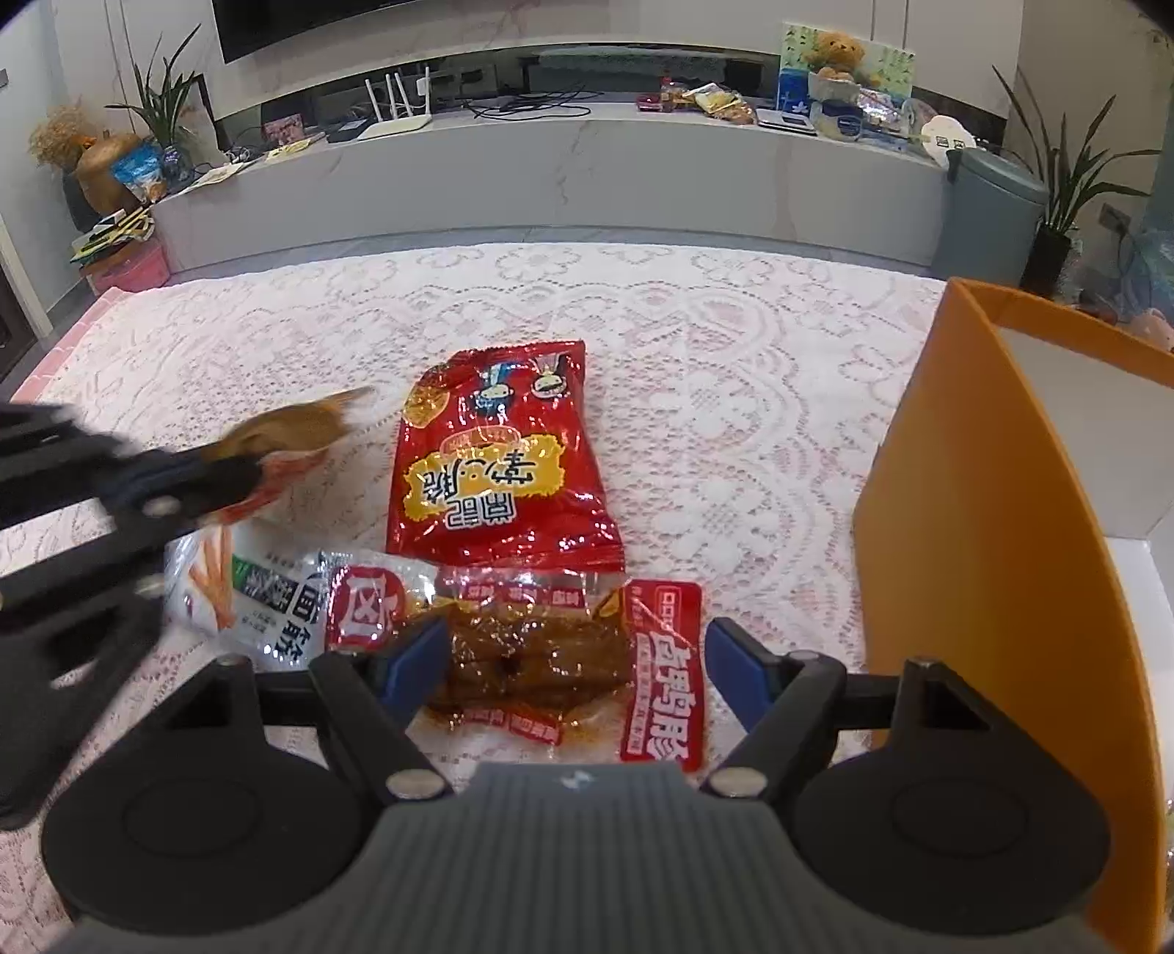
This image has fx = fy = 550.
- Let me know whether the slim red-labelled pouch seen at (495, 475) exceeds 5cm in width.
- Yes
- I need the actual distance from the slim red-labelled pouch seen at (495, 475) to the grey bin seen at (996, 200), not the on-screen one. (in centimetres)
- 132.0cm
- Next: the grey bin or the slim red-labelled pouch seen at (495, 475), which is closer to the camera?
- The slim red-labelled pouch
